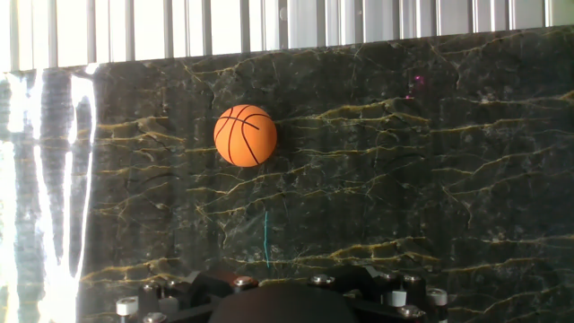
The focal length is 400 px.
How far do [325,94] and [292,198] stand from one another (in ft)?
0.38

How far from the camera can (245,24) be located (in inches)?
16.86

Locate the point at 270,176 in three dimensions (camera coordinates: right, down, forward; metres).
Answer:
(-0.020, 0.019, 0.425)

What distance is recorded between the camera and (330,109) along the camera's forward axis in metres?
0.43

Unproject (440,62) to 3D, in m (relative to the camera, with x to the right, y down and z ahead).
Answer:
(0.159, -0.101, 0.429)

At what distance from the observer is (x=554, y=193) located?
43.2cm

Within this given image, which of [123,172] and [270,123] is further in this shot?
[123,172]

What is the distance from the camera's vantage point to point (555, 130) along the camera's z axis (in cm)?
43.1

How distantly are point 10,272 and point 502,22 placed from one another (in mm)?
578

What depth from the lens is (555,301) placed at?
1.417 ft

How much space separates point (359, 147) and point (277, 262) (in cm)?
14.8

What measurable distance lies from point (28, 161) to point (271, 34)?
28.4 centimetres

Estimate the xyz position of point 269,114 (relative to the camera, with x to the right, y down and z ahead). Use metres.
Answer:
(-0.021, -0.046, 0.426)

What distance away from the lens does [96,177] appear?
1.381ft

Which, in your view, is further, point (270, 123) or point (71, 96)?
point (71, 96)

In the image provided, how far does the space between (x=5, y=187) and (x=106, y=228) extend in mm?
111

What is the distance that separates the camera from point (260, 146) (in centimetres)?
37.3

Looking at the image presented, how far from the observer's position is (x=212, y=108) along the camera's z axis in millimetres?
425

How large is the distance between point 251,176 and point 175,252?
112 mm

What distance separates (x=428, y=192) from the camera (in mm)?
429
